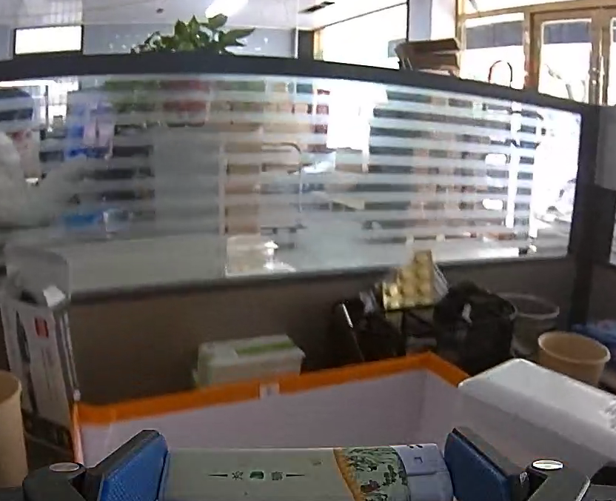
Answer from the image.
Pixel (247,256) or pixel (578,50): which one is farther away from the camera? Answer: pixel (578,50)
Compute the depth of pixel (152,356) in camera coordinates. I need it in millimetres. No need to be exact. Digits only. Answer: 521
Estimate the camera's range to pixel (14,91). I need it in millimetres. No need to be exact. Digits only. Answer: 424
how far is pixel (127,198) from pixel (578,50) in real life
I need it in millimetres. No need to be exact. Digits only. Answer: 4735
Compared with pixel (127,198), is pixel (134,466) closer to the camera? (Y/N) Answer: Y
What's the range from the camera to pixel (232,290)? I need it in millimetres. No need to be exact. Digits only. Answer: 541
